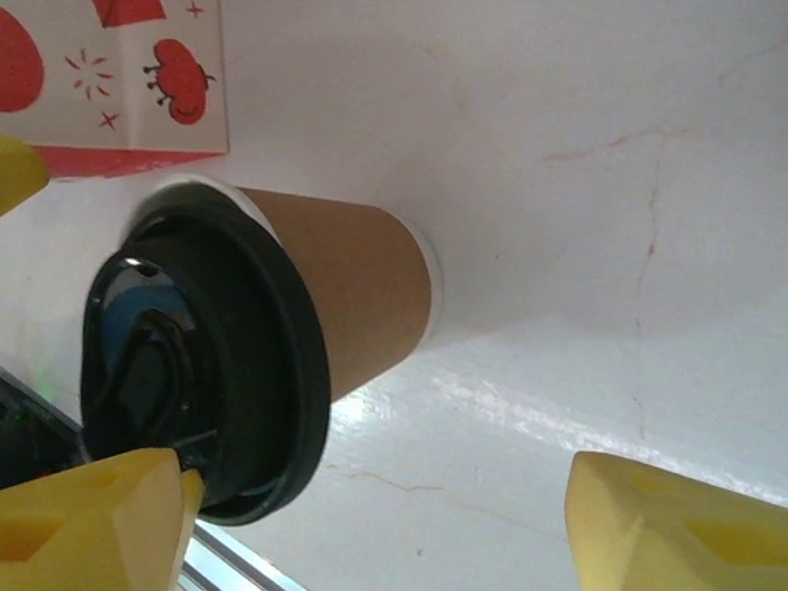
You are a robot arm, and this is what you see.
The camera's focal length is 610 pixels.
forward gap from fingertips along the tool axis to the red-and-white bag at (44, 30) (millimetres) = 176
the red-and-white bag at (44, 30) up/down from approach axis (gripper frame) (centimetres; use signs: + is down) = -4.8
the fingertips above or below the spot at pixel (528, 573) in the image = above
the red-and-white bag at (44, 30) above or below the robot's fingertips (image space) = above
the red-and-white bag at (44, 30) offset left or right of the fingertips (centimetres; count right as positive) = -12.6
